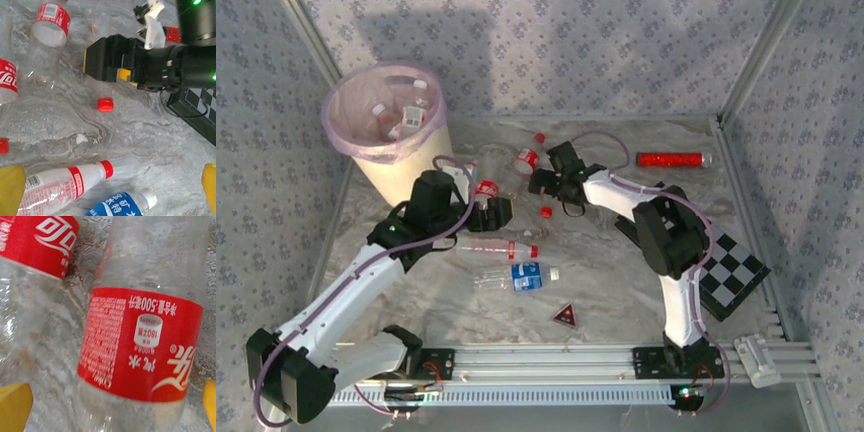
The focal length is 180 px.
how far between the red-labelled bottle located at (142, 346) and the spot at (201, 265)
Measure in cm. Just the number.

8.5

From where this photo was taken, how far away is the spot at (201, 265) in cm? Just the number.

11.8

Do you think the spot at (84, 223) or the spot at (113, 337) is closer to the camera?

spot at (113, 337)

Less than 10 cm between the lens and the red-labelled bottle located at (142, 346)? Write 1 for yes and 0 for no.

1

